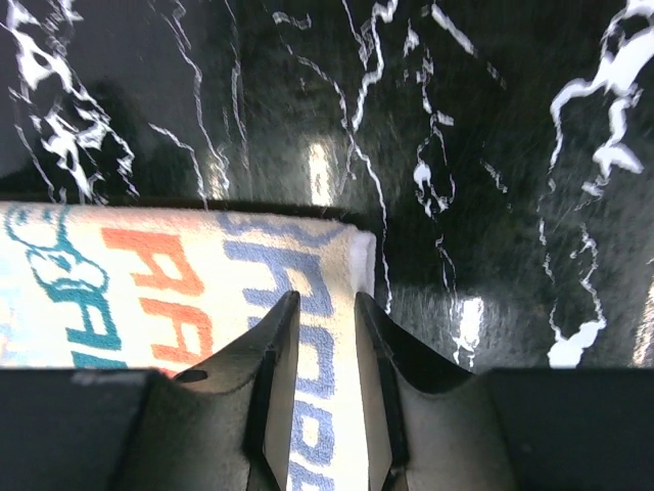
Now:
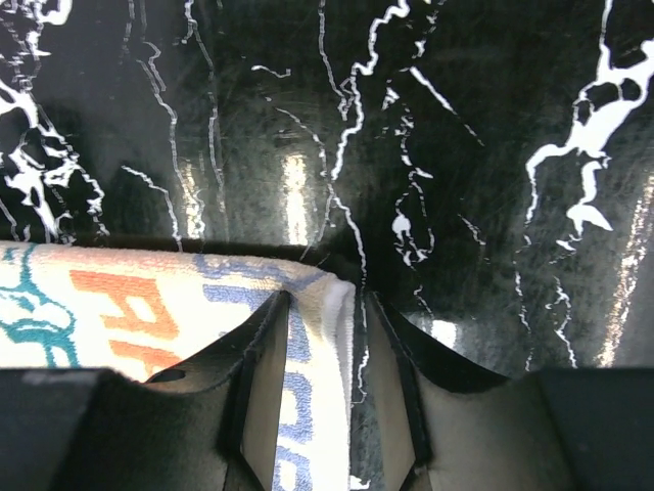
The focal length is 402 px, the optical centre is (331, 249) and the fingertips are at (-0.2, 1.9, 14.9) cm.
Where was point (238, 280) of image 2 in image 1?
[258, 237]
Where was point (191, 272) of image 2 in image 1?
[214, 228]
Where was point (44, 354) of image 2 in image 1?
[80, 313]
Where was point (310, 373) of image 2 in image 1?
[332, 328]
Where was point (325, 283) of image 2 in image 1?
[347, 236]
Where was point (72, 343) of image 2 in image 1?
[105, 301]
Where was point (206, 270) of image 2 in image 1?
[229, 227]
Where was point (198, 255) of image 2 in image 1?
[222, 213]
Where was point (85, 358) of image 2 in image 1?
[118, 317]
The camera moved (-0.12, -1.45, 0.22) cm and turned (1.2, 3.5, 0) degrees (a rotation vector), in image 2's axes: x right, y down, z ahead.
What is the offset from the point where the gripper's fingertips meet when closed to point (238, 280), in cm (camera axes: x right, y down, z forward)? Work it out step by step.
Match in image 1: (258, 237)
Lens distortion: small
Corrected for the turn = (258, 237) rotated by (-1.2, -3.5, 0) degrees = (232, 245)
Shift in y = 245 - 280 = -35 px
Pixels from centre = 245 - 249 = -4 px
Depth = (focal length * move down - pixels from centre * move ahead) / shift = (402 * (-1.45) - (-4) * 0.22) / (-35) = (-582.9 - (-0.88)) / (-35) = -582.02 / (-35) = 16.6 cm
Right of the camera = (x - centre x) * depth / focal length = (238 - 331) * 16.6 / 402 = -3.8 cm
Down from the camera = (y - centre y) * depth / focal length = (280 - 249) * 16.6 / 402 = 1.3 cm
Offset = (right, down, depth) - fingertips = (-3.8, 1.3, 16.6) - (-0.2, 1.9, 14.9) = (-3.6, -0.6, 1.7) cm
Between the fingers? no
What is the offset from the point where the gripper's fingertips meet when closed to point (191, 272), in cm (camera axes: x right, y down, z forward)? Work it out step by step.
Match in image 1: (214, 228)
Lens distortion: small
Corrected for the turn = (214, 228) rotated by (-1.2, -3.5, 0) degrees = (187, 236)
Shift in y = 236 - 272 = -36 px
Pixels from centre = 236 - 249 = -13 px
Depth = (focal length * move down - pixels from centre * move ahead) / shift = (402 * (-1.45) - (-13) * 0.22) / (-36) = (-582.9 - (-2.86)) / (-36) = -580.04 / (-36) = 16.1 cm
Right of the camera = (x - centre x) * depth / focal length = (191 - 331) * 16.1 / 402 = -5.6 cm
Down from the camera = (y - centre y) * depth / focal length = (272 - 249) * 16.1 / 402 = 0.9 cm
Offset = (right, down, depth) - fingertips = (-5.6, 0.9, 16.1) - (-0.2, 1.9, 14.9) = (-5.4, -1.0, 1.2) cm
Between the fingers? no
